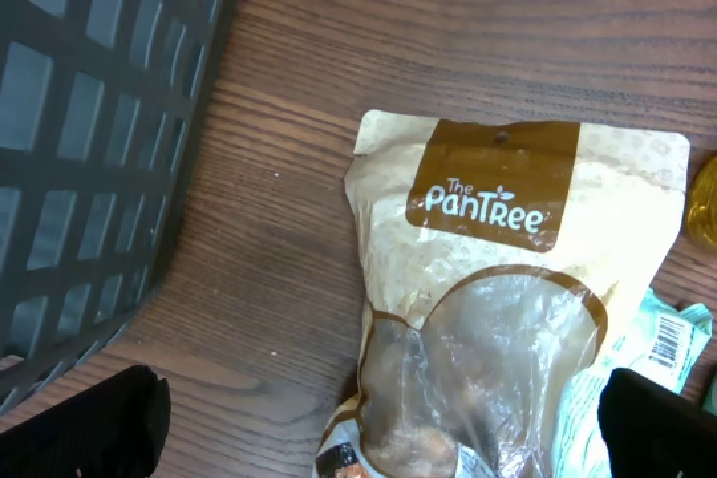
Prompt: What horizontal direction, left or right, takes the tan snack bag @ <517, 214> to the teal packet @ <657, 347> in this picture?
Response: right

Prompt: Is the tan snack bag @ <517, 214> located up or down from the teal packet @ <657, 347>, as seen in the picture?
Response: up

